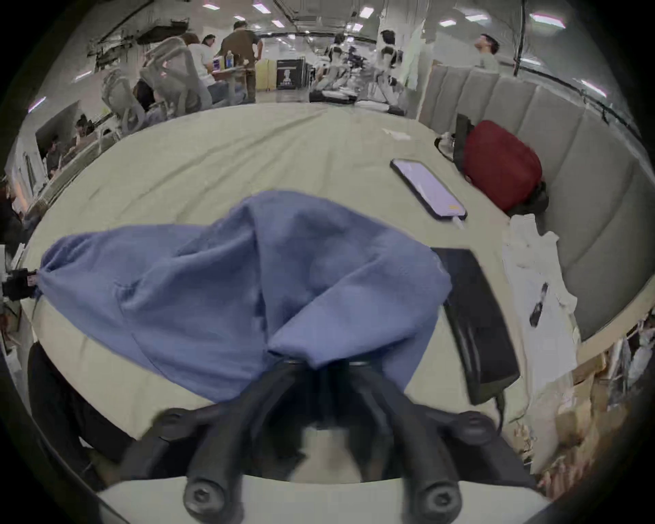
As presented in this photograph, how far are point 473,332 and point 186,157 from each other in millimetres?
532

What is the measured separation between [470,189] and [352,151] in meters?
0.267

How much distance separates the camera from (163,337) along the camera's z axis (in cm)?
10.3

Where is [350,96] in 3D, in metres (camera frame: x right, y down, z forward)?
(0.431, -3.097, 2.738)

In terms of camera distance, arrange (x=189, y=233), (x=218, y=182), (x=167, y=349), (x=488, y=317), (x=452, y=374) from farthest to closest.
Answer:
1. (x=218, y=182)
2. (x=189, y=233)
3. (x=488, y=317)
4. (x=452, y=374)
5. (x=167, y=349)

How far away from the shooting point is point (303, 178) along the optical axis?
10.16 inches

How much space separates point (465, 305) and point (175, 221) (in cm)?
33.3

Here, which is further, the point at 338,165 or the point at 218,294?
the point at 338,165

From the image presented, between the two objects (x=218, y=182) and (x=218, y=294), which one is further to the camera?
(x=218, y=182)

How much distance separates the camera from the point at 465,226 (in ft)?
0.788

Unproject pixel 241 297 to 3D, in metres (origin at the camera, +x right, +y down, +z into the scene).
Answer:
(-0.063, 0.026, 0.131)

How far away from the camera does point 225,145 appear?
0.326 m

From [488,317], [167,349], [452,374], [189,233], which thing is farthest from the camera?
[189,233]

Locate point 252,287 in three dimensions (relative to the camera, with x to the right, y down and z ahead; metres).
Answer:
(-0.055, 0.018, 0.134)

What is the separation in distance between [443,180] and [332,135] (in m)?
0.266

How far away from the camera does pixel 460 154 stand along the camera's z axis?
33.6 cm

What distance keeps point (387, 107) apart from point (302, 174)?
2.772 m

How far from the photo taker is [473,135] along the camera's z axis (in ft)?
1.032

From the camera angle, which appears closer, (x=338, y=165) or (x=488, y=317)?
(x=488, y=317)

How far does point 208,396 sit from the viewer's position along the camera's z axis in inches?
3.60

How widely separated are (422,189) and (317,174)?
6.45 inches

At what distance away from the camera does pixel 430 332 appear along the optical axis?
0.139 meters

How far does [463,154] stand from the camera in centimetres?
33.3
